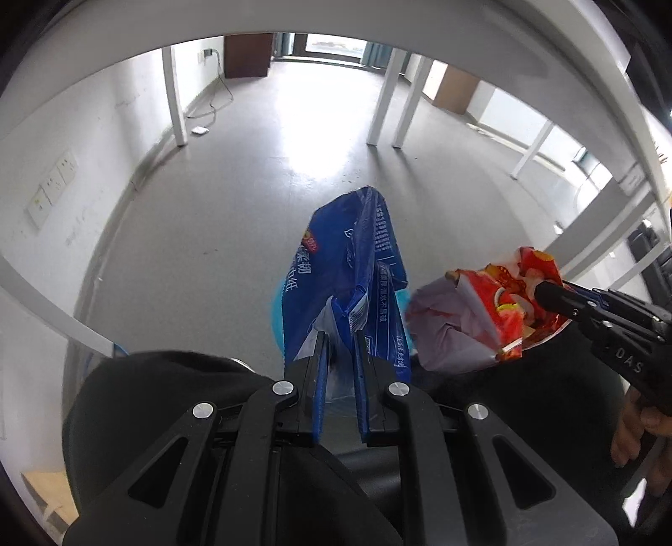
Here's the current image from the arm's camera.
depth at the spot at pixel column 303, row 70	1846 millimetres
closer to viewer the spot at pixel column 443, row 89 vs the spot at pixel column 289, row 381	The spot at pixel column 289, row 381
greater camera distance (the spot at pixel column 459, row 428, the spot at pixel column 284, row 140)	The spot at pixel column 284, row 140
